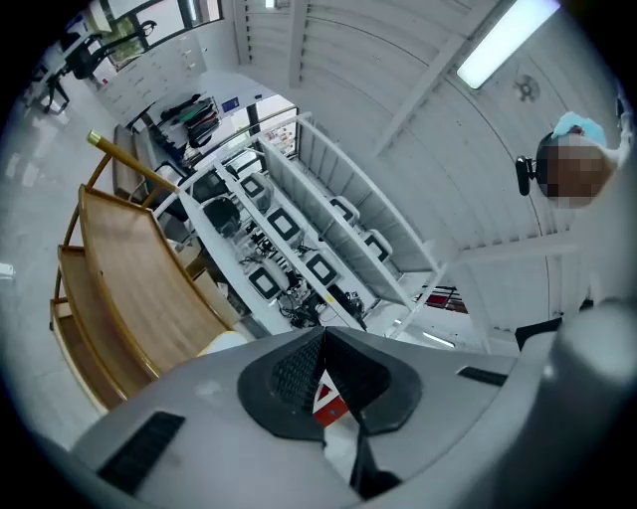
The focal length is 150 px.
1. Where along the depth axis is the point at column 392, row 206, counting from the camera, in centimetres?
112.7
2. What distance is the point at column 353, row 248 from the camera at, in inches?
47.9
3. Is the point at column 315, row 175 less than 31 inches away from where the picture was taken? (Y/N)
N
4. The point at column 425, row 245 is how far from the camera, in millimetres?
1880
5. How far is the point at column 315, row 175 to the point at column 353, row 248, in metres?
1.078
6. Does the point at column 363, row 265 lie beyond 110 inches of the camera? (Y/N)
N
